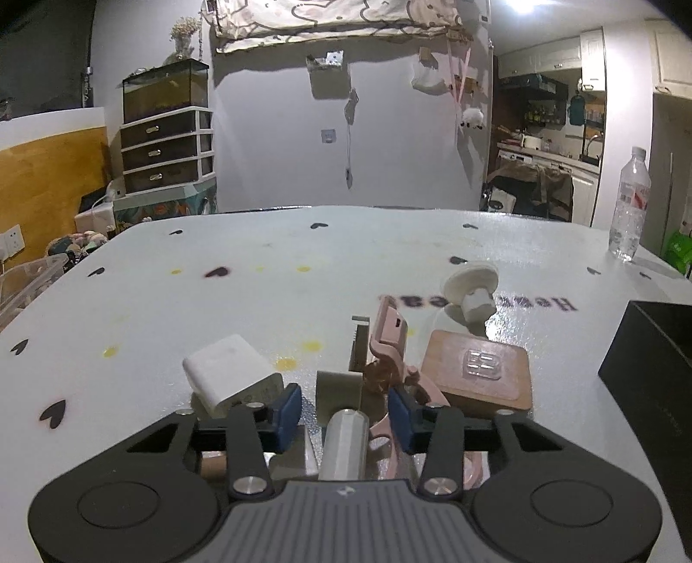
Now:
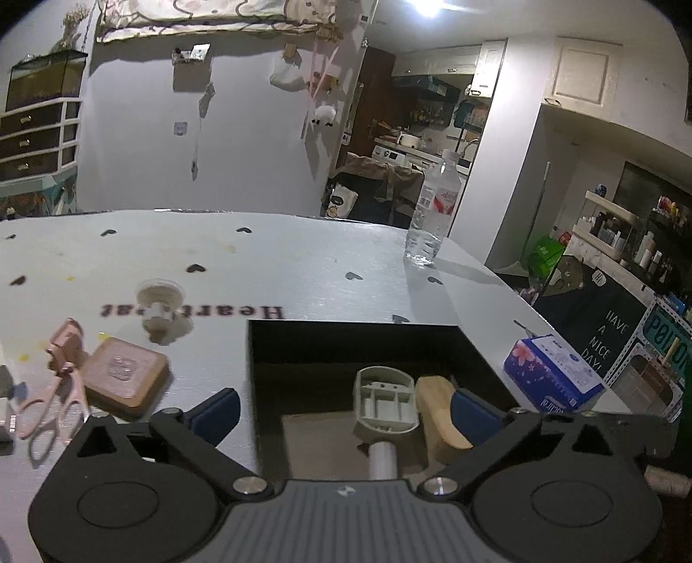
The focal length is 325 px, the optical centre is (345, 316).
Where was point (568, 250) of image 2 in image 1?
out of view
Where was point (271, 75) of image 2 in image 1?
[413, 79]
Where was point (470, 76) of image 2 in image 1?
[578, 70]
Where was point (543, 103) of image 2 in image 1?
[654, 91]
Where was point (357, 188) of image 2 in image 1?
[514, 191]
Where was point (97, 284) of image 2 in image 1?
[350, 274]
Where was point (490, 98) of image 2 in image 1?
[603, 92]
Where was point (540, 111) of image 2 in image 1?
[653, 100]
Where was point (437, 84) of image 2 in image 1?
[546, 82]
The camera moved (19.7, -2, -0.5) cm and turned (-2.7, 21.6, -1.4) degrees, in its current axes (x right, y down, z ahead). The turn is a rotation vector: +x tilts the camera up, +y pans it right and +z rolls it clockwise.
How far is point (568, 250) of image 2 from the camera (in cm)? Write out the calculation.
Match in image 1: out of view, so can't triangulate
Depth by eye ≈ 137.7 cm
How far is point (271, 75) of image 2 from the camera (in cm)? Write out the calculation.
Match in image 1: (413, 79)
Lens distortion: too large to triangulate
Depth by eye ≈ 97.7 cm
